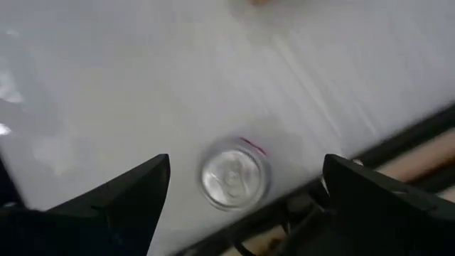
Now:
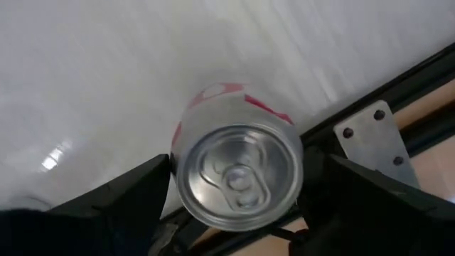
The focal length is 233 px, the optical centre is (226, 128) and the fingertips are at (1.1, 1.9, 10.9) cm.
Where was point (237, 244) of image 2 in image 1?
out of view
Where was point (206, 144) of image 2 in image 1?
[217, 159]
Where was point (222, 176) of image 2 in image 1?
[223, 176]
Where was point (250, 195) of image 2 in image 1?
[236, 190]
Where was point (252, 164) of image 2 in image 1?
[242, 171]
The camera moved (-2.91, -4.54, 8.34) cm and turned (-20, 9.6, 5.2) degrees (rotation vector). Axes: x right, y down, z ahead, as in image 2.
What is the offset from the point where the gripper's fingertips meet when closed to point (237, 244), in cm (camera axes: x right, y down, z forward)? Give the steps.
Same point in image 1: out of view, so can't triangulate
Depth by eye ~ 25.8 cm
Right of the camera ~ 1.2 cm
Down from the camera ~ 13.0 cm
From the fingertips = (right, down, depth) - fingertips = (1.2, 13.0, 25.8) - (1.1, 1.9, 10.9) = (0.1, 11.1, 14.9) cm
If I closed now, would that point be between the fingertips? no
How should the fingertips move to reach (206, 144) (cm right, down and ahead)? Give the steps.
Same point in image 1: (217, 159)
Lens distortion: small
Without the rotation = (217, 159) rotated by (20, -9.6, -5.2) degrees = (176, 79)
Disparity in y = 79 - 144 = -65 px
Pixels from centre = 79 - 128 = -49 px
Depth = (focal length * move down - pixels from centre * move ahead) / disparity = (233 * (-4.54) - (-49) * 8.34) / (-65) = (-1057.82 - (-408.66)) / (-65) = -649.16 / (-65) = 10.0 cm
Right of the camera = (x - centre x) * depth / focal length = (206 - 226) * 10.0 / 233 = -0.9 cm
Down from the camera = (y - centre y) * depth / focal length = (144 - 128) * 10.0 / 233 = 0.7 cm
From the fingertips = (right, down, depth) - fingertips = (-0.9, 0.7, 10.0) - (1.1, 1.9, 10.9) = (-2.0, -1.2, -0.9) cm
If I closed now, would that point be between the fingertips? maybe
